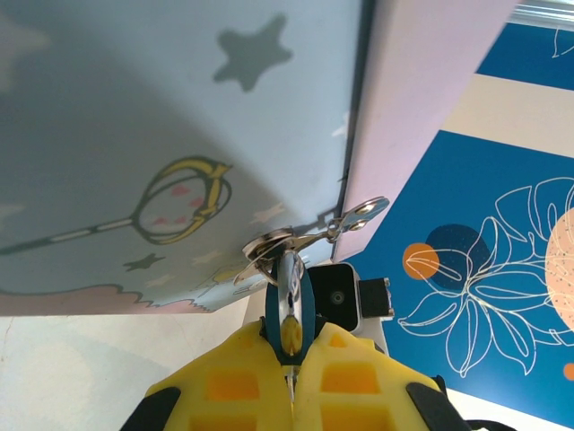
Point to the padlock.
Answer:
(291,305)

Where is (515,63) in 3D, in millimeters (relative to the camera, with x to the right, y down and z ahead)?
(392, -261, 601)

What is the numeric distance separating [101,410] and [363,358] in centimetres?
24.3

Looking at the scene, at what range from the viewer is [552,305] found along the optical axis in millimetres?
557

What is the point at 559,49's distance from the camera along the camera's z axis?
1.937ft

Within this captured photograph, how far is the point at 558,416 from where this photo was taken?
0.54m

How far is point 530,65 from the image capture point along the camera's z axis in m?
0.60

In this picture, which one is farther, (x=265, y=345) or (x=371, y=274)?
(x=371, y=274)

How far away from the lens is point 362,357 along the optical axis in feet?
0.24

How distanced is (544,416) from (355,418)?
68.1cm

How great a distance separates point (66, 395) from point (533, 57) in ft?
2.53

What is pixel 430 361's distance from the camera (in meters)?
0.58

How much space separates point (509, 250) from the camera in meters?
0.57

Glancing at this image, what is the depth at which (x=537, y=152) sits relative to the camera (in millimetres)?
582

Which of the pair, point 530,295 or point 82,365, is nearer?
point 82,365

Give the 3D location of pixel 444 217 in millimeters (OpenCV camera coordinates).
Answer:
(266, 5, 597)

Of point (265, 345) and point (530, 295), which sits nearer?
point (265, 345)

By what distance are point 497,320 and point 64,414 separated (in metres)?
0.60
